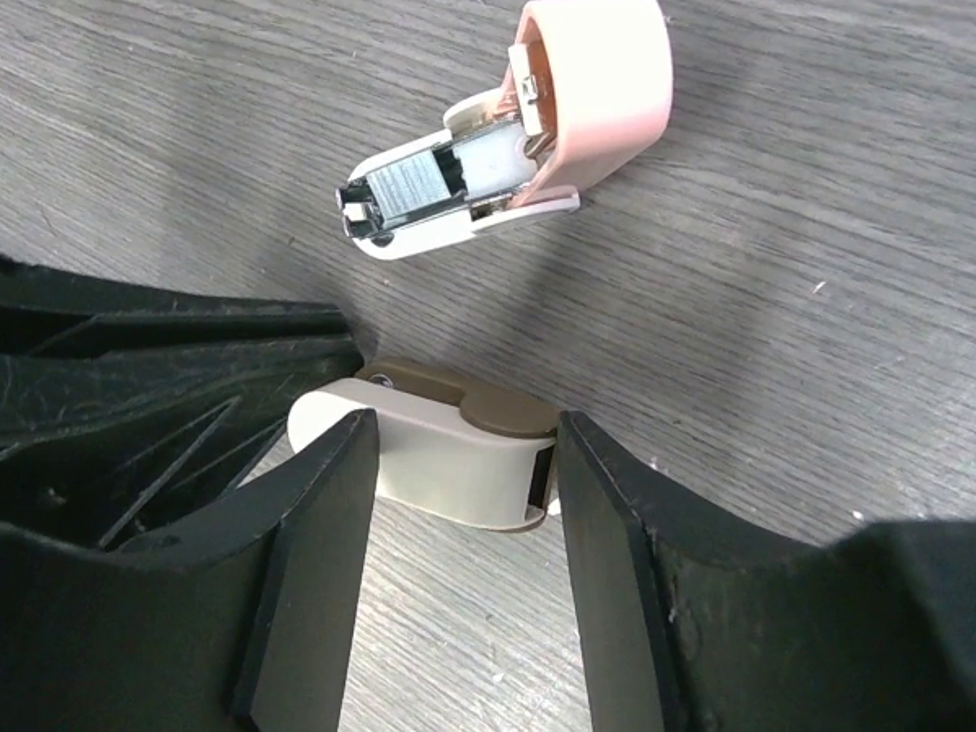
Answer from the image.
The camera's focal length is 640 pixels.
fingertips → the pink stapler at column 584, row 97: 3.4 in
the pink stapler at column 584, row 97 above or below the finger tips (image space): above
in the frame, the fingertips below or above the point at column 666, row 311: below
